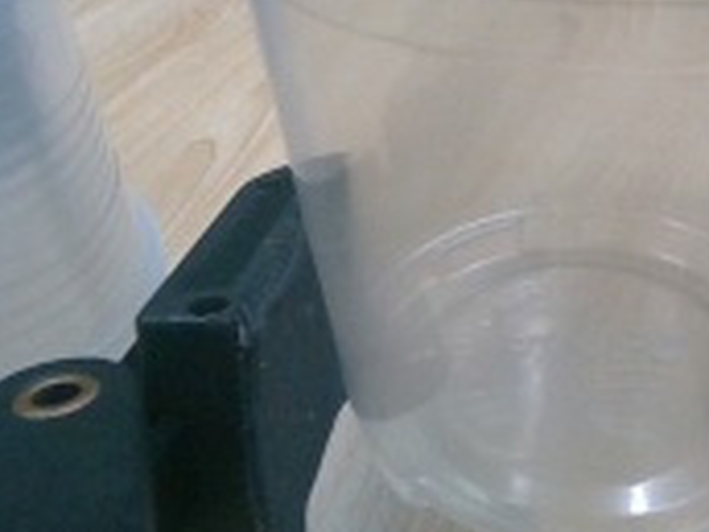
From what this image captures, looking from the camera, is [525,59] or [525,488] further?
[525,488]

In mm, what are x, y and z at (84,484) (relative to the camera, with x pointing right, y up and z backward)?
(-18, -15, -66)

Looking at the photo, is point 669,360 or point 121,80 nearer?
point 669,360

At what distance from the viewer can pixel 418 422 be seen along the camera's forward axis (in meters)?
0.087

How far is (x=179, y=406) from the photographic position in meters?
0.079

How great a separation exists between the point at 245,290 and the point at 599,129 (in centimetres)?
3.7

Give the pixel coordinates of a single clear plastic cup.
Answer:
(583, 216)

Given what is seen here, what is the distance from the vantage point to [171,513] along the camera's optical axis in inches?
3.18

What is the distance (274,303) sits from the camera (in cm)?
8.2

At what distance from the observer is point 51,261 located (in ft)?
0.531

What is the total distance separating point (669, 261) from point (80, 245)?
0.123 m

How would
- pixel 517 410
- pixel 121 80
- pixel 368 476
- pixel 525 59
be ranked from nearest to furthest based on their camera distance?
pixel 525 59, pixel 517 410, pixel 368 476, pixel 121 80

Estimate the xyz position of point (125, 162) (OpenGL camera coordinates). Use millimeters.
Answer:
(-86, 40, -361)

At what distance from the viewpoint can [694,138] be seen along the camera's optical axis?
57 mm

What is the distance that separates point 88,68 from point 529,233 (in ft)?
1.239

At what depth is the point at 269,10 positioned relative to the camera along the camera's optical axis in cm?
6.6

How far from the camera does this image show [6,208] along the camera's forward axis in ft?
0.496
